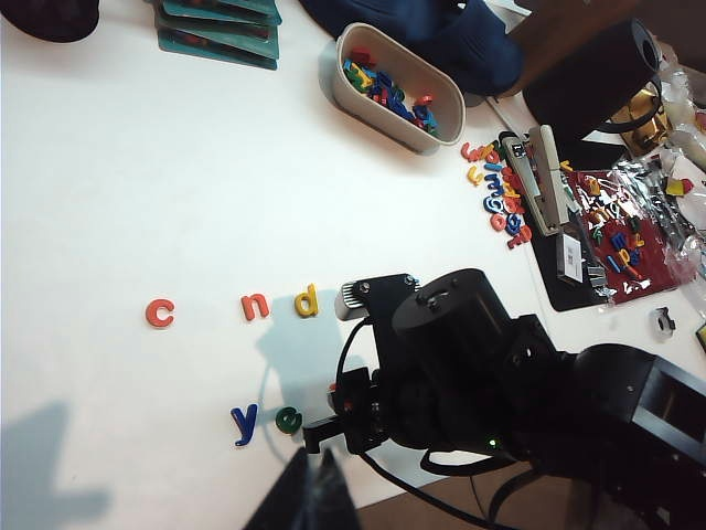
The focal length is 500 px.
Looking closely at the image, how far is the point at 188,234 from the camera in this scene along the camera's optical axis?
0.47m

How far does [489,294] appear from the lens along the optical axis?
0.27 m

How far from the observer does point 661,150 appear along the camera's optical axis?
1.02 meters

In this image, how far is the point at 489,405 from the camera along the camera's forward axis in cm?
27.4

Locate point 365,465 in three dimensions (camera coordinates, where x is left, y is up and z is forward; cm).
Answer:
(-0.3, -19.3, 48.8)

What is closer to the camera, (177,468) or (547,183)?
(177,468)

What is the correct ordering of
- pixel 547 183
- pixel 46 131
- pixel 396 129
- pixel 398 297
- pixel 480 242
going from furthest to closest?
pixel 547 183, pixel 480 242, pixel 396 129, pixel 46 131, pixel 398 297

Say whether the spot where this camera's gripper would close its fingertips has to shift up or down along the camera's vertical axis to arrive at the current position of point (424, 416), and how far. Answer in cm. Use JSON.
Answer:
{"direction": "down", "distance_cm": 6.1}

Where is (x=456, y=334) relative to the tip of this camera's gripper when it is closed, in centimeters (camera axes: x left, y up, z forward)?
(-5.8, 0.2, 16.8)

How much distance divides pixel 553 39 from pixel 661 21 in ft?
1.68

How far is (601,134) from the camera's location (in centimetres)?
94.3

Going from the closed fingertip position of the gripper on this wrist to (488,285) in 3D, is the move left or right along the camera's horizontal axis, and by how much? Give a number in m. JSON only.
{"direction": "right", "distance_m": 0.078}

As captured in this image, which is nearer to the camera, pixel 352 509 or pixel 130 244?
pixel 130 244

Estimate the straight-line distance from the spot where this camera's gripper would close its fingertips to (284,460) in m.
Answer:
0.39

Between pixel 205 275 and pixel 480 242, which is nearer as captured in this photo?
pixel 205 275

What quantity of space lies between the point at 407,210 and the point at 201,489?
38.1cm

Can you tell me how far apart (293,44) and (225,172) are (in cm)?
21.0

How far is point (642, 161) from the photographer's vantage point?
3.211 ft

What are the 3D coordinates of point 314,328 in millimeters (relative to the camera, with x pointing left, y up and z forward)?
(48, -63, 506)

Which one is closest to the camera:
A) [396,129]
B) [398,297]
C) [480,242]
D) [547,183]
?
[398,297]

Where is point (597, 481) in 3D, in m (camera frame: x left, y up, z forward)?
(-0.110, -0.101, 0.236)

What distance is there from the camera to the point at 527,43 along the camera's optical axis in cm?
71.8

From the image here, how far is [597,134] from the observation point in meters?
0.94

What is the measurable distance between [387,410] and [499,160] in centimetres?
50.5

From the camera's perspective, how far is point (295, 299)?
0.51 m

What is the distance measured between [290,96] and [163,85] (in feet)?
0.46

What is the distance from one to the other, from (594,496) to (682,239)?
0.87 metres
